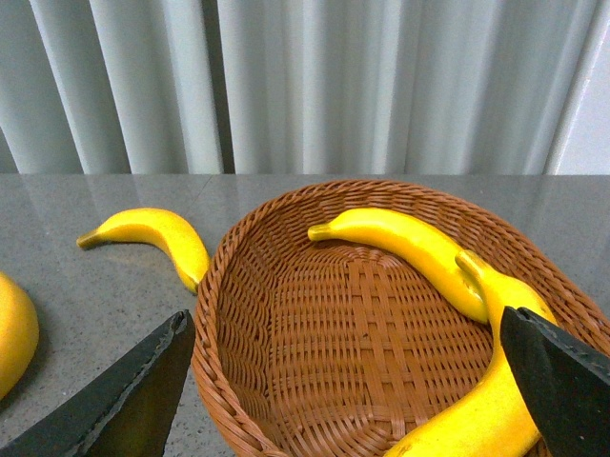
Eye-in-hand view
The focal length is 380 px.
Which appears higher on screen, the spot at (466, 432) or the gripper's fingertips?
the gripper's fingertips

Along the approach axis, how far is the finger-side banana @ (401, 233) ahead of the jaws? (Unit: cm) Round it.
24 centimetres

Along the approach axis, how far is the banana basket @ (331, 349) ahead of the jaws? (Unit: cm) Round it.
13 centimetres

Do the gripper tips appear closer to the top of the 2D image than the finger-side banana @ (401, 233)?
no

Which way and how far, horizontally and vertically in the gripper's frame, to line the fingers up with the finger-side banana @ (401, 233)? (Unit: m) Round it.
right by 0.08 metres, then down by 0.11 metres

